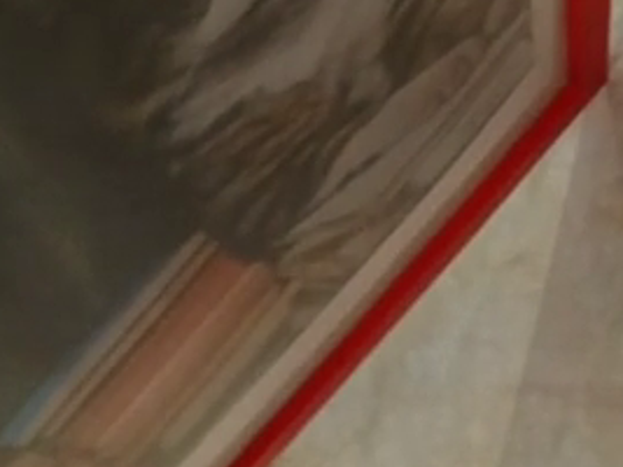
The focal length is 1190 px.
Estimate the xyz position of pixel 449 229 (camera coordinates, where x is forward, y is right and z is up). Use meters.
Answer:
(0.469, 0.054, 0.001)

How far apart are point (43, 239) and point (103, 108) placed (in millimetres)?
38

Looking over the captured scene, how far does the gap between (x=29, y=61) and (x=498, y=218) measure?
0.38 metres

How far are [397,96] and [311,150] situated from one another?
0.04 m

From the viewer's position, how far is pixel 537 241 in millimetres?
559

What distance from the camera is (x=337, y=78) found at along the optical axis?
0.34 m

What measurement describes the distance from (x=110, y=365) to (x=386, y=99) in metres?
0.12

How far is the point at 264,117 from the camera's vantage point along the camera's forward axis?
0.33 m

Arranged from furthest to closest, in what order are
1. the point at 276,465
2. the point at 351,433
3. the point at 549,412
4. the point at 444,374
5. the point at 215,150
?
the point at 276,465 > the point at 351,433 > the point at 444,374 > the point at 549,412 > the point at 215,150

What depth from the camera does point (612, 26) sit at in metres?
0.54

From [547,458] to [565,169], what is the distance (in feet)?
0.44

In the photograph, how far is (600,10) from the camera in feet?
1.44

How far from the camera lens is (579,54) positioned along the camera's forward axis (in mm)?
461

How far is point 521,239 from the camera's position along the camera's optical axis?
57.2 centimetres

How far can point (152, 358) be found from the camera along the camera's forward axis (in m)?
0.36

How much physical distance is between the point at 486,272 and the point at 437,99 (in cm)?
21.8

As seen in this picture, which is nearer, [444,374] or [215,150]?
[215,150]

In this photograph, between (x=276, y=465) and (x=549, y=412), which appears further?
(x=276, y=465)

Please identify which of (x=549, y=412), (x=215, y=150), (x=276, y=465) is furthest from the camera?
(x=276, y=465)

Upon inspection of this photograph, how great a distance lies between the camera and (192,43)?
283mm

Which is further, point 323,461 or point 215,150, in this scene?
point 323,461

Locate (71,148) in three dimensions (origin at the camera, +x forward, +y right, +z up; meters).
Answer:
(0.275, -0.056, 0.020)

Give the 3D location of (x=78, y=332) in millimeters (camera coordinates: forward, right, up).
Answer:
(325, -65, -28)
